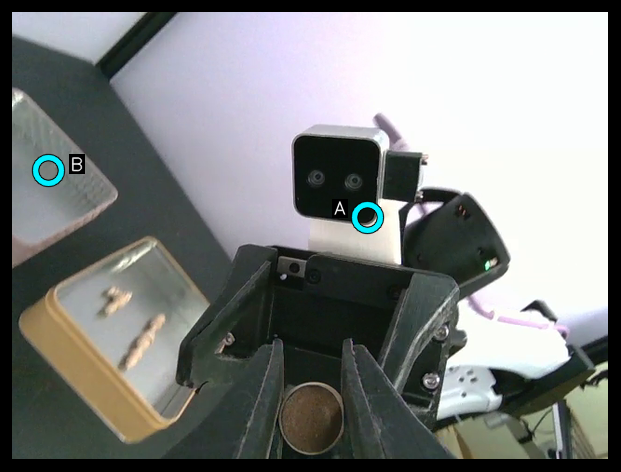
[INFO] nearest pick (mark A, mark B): mark A
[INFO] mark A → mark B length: 49.0 cm
